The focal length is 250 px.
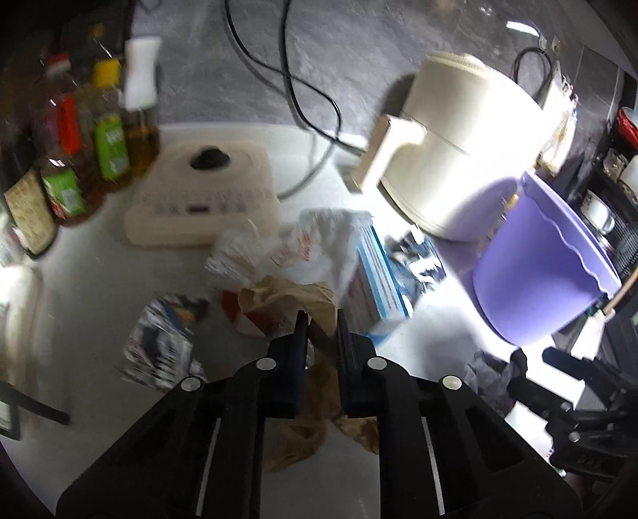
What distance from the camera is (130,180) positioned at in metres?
0.268

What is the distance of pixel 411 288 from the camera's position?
22.5 cm

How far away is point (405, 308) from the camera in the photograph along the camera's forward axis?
152 mm

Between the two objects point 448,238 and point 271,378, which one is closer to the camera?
point 271,378

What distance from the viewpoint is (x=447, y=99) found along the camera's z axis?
0.232 m

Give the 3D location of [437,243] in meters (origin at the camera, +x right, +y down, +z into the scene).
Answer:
(0.175, -0.019, 0.330)

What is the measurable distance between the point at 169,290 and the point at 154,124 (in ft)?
0.857

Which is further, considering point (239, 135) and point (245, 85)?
point (239, 135)

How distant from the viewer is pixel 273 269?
7.13 inches

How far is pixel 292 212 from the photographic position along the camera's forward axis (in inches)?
11.71

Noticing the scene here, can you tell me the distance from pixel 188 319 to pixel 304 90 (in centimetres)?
37.3

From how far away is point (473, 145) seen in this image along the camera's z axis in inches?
9.08

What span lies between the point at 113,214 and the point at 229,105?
0.791ft

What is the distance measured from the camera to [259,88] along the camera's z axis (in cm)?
31.2

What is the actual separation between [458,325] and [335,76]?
40.4 centimetres

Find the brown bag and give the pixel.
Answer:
(302, 303)

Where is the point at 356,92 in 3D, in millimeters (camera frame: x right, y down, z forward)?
(66, -284, 353)

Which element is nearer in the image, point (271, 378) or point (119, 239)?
point (271, 378)
